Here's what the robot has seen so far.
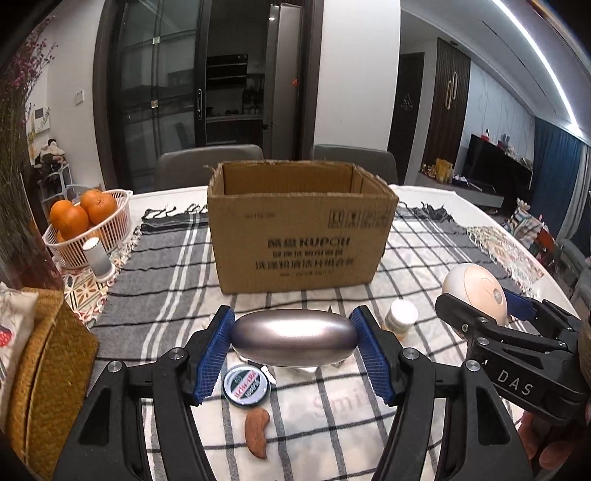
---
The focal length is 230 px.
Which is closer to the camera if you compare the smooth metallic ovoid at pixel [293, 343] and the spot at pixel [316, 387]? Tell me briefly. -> The smooth metallic ovoid at pixel [293, 343].
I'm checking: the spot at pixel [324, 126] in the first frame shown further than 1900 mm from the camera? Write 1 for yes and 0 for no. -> 0
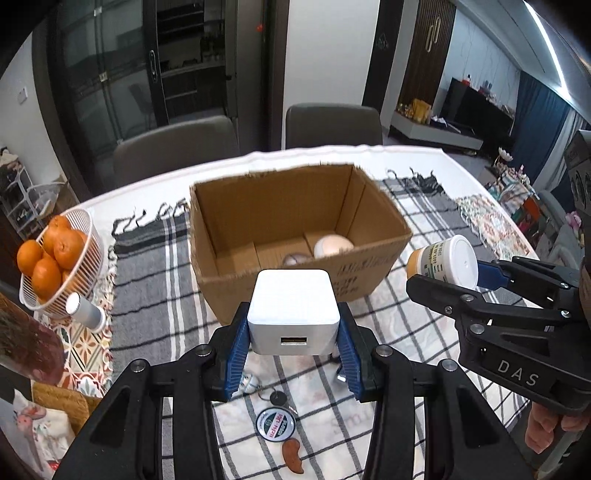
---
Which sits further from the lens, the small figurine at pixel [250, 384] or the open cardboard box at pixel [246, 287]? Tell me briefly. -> The small figurine sits farther back.
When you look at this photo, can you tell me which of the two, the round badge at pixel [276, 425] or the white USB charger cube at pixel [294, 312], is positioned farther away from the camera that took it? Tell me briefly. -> The round badge is farther.
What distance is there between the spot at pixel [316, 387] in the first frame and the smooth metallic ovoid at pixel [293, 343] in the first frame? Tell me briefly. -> It's about 167 mm.
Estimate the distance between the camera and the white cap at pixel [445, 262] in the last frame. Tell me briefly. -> About 114 mm.
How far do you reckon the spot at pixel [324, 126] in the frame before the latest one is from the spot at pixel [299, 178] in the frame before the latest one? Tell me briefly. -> About 1229 mm apart.
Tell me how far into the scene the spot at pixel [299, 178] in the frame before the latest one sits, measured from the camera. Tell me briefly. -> The depth is 373 mm.
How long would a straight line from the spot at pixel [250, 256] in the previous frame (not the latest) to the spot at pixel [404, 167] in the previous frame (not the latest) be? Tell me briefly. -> Roughly 3275 mm in a straight line.
